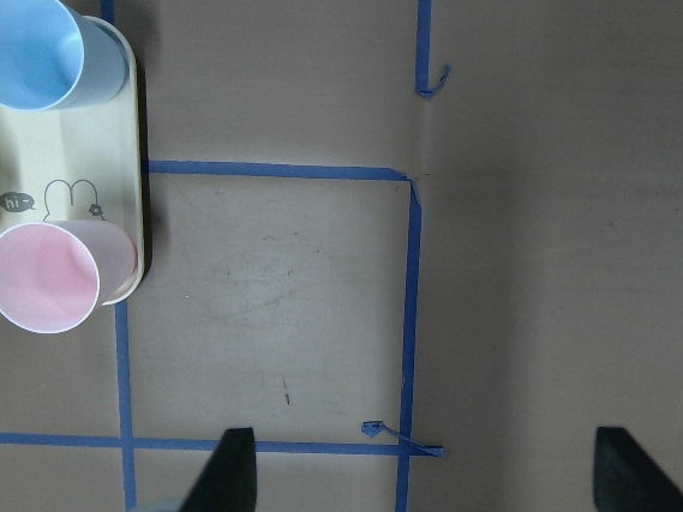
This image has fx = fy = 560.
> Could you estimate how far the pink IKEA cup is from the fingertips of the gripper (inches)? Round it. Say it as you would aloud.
Fifteen inches
